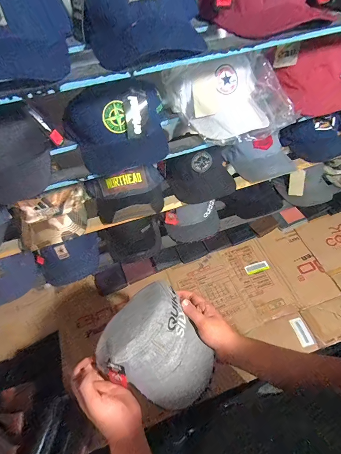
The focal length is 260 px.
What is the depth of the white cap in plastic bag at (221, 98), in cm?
50.5
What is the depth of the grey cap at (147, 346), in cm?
46.2
